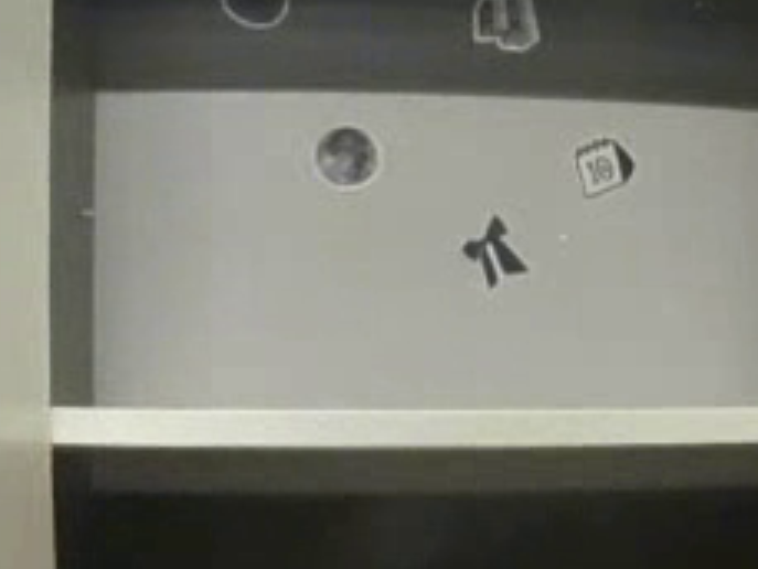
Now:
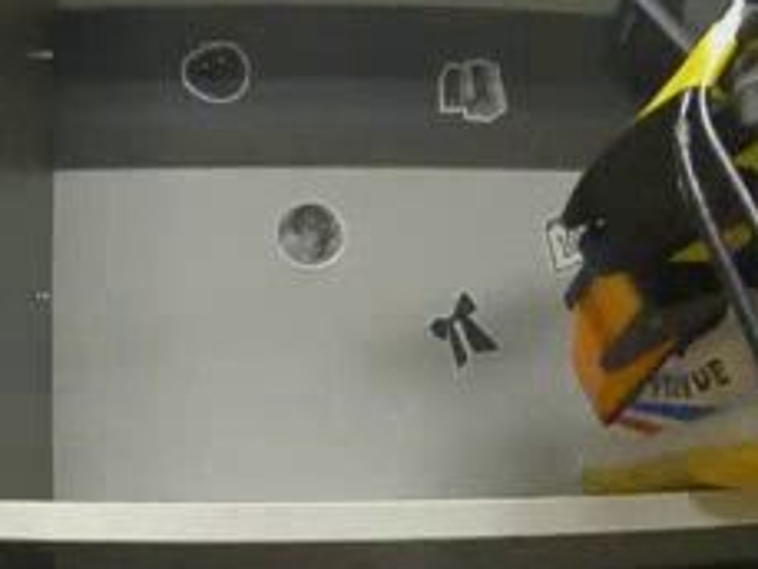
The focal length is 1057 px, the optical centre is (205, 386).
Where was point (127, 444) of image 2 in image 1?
[169, 353]
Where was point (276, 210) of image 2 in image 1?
[314, 132]
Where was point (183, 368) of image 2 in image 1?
[223, 282]
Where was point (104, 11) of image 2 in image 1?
out of view
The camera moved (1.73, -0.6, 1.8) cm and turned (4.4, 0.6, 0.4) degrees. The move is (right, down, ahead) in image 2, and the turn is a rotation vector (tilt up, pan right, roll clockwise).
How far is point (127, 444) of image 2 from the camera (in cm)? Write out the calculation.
In image 1: (169, 353)
Lens distortion: too large to triangulate
Depth by eye ≈ 63.9 cm
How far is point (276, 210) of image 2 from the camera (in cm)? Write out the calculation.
In image 1: (314, 132)
Lens distortion: too large to triangulate
Depth by eye ≈ 63.0 cm
